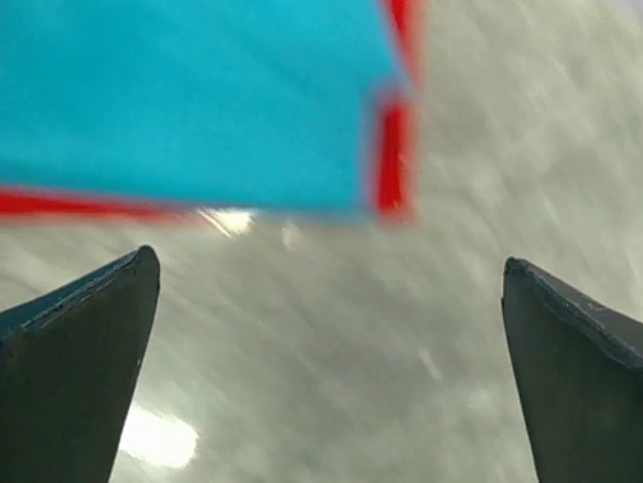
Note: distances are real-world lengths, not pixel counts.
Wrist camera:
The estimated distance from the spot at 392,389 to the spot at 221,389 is 10 centimetres.
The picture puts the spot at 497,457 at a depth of 38 centimetres.
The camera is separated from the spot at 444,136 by 38 centimetres.
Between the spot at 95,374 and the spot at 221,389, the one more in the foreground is the spot at 95,374.
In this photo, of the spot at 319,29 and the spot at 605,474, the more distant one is the spot at 319,29.
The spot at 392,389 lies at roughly 38 centimetres from the camera.
